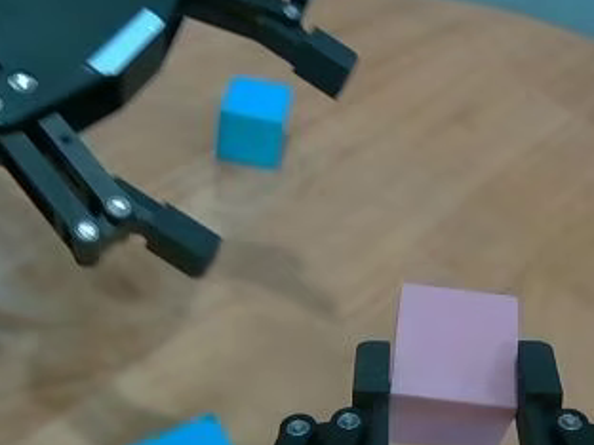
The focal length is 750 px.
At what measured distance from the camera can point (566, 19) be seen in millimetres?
592

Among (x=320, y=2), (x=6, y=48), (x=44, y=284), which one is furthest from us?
(x=320, y=2)

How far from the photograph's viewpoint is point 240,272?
331 mm

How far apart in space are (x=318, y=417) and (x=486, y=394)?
13.8 cm

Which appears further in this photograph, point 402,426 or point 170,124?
point 170,124

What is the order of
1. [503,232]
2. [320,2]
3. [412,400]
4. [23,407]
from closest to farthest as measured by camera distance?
[412,400]
[23,407]
[503,232]
[320,2]

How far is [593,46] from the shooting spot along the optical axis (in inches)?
20.15

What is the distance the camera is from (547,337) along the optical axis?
323 mm

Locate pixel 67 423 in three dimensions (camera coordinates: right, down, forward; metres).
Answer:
(-0.077, 0.068, 0.276)

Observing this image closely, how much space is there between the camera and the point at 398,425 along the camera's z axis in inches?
6.70

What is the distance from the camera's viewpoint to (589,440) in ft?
0.432

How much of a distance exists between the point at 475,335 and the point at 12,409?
0.180 m

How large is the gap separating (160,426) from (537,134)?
0.888 feet

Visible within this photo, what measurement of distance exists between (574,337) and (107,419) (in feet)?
0.637

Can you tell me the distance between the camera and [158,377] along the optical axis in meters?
0.292

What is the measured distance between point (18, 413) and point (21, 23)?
0.137 m

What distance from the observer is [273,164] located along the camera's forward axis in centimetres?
37.6

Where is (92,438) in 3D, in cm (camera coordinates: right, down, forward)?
(-6.8, 7.3, 27.3)

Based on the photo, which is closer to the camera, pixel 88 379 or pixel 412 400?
pixel 412 400

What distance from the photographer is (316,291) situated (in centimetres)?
32.8

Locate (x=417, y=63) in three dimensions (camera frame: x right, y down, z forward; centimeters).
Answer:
(7.6, -10.0, 46.4)

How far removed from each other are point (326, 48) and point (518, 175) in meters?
0.200

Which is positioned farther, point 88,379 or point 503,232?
point 503,232
